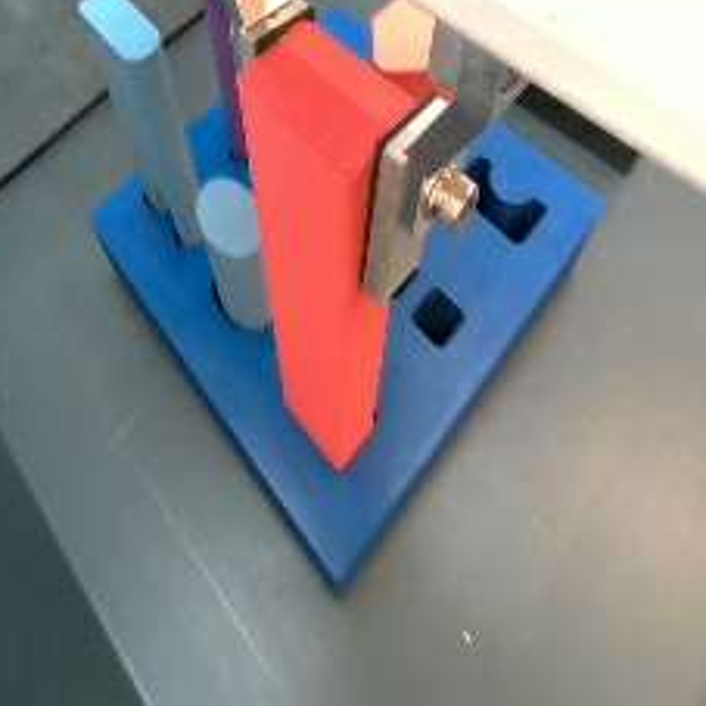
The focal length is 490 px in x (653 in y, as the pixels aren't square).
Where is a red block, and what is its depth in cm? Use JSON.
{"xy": [315, 116], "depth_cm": 12.0}
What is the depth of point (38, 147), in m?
0.413
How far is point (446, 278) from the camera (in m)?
0.277
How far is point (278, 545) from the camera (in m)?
0.272
